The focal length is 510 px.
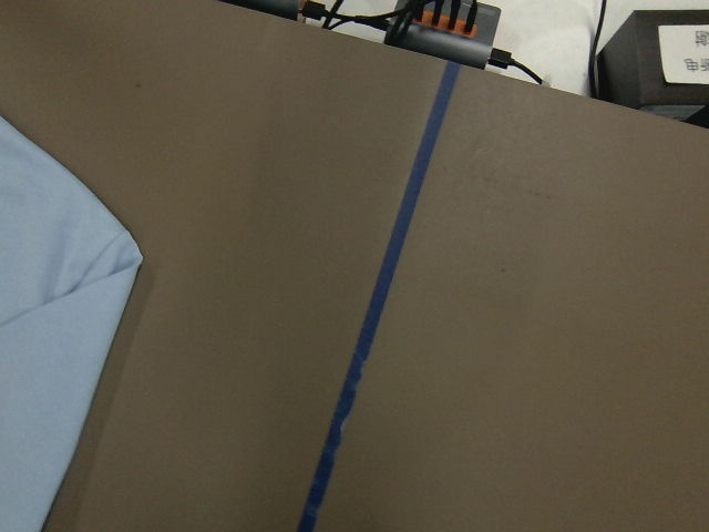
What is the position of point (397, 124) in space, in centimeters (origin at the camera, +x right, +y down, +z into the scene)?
(3.0, -10.1, 36.9)

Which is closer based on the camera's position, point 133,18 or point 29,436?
point 29,436

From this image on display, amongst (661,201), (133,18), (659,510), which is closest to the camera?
(659,510)

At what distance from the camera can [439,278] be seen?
354mm

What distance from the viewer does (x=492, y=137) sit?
366mm

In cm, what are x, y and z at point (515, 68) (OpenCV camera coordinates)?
(14.8, -18.1, 47.3)

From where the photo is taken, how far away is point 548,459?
0.337 m

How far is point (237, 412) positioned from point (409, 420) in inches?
4.55

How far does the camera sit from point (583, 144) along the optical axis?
364mm

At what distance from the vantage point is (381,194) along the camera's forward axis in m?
0.363

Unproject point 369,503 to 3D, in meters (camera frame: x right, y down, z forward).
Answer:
(0.009, 0.157, 0.336)

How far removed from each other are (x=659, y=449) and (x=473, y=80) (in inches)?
11.11

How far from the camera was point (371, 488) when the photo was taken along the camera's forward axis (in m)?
0.337

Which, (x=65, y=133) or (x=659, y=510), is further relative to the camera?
(x=65, y=133)

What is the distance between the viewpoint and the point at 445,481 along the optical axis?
1.104ft

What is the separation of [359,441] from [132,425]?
0.154 metres

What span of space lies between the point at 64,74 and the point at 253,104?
0.145 meters

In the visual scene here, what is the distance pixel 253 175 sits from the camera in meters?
0.367

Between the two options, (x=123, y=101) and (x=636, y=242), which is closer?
(x=636, y=242)

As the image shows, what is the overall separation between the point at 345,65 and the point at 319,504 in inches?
12.07

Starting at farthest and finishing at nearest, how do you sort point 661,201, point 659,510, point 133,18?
1. point 133,18
2. point 661,201
3. point 659,510

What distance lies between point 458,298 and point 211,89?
23.5 cm

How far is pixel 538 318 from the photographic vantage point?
0.349 meters
